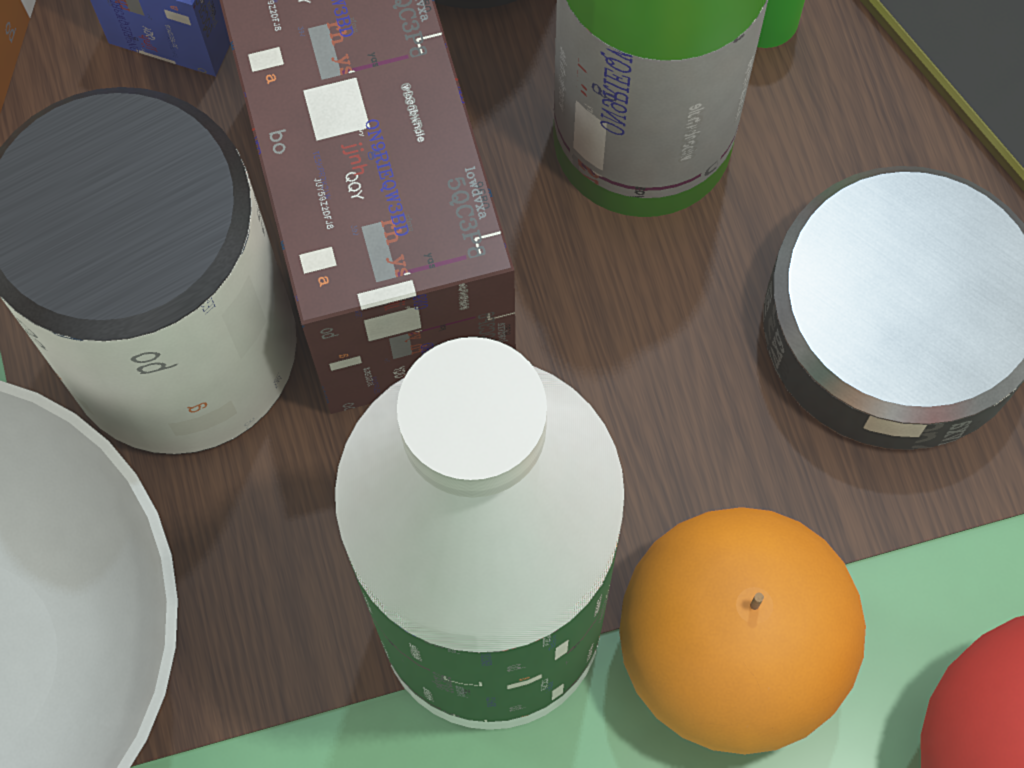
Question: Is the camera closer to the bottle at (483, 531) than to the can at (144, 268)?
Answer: Yes

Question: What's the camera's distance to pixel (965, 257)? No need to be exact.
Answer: 56 cm

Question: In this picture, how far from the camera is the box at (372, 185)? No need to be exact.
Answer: 52 cm

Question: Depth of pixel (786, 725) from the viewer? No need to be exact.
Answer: 50 cm

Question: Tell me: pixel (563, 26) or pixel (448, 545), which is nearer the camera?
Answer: Pixel (448, 545)

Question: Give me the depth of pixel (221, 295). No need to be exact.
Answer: 49 cm

